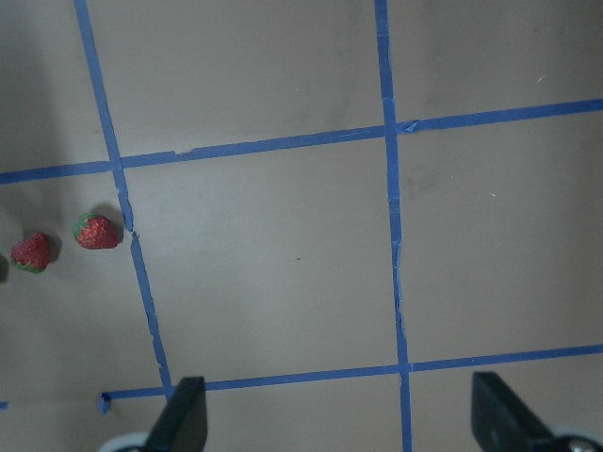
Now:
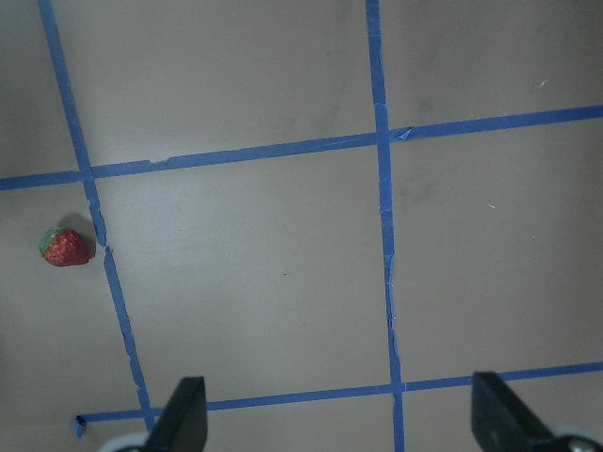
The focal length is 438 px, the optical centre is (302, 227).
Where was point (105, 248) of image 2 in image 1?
[131, 233]
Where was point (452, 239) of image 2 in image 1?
[456, 226]
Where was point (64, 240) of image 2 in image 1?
[96, 224]
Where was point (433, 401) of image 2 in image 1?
[439, 382]
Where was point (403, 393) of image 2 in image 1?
[410, 373]
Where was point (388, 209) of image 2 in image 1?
[396, 197]
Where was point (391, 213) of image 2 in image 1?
[398, 201]
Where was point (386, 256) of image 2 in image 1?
[394, 242]
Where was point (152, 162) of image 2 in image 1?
[176, 153]
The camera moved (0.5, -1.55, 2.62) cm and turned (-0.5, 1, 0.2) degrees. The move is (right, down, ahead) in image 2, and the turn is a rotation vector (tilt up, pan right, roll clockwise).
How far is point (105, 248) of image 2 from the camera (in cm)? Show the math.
Same point in image 1: (131, 233)
Lens distortion: small
With the camera's turn undone = (131, 233) rotated by (0.5, -1, -0.2) degrees = (122, 230)
Disparity in y = 230 − 248 = -18 px
Pixels from centre = 230 − 227 = 3 px
Depth = (focal length × move down − pixels from centre × move ahead) ÷ disparity = (438 × (-1.55) − 3 × 2.62) ÷ (-18) = (-678.9 − 7.86) ÷ (-18) = -686.76 ÷ (-18) = 38.2 cm
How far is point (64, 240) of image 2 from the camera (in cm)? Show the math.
Same point in image 1: (96, 224)
Lens distortion: small
With the camera's turn undone = (96, 224) rotated by (0.5, -1, -0.2) degrees = (87, 221)
Disparity in x = 87 − 64 = 23 px
Pixels from centre = 87 − 302 = -215 px
Depth = (focal length × move right − pixels from centre × move ahead) ÷ disparity = (438 × 0.5 − (-215) × 2.62) ÷ 23 = (219 − (-563.3)) ÷ 23 = 782.3 ÷ 23 = 34.0 cm
